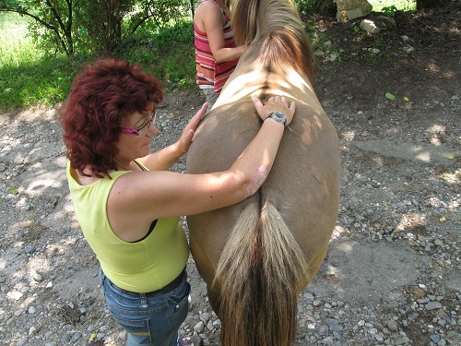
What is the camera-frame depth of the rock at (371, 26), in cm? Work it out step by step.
Edge pixels: (361, 21), (379, 31)
Physical size parallel to the image plane ≈ 27.4 cm
Apparent size = √((379 − 361)² + (31 − 21)²) = 21 px
Focal length ≈ 390 px
Depth = focal length × physical size / apparent size = 390 × 27.4 / 21 = 508.9 cm
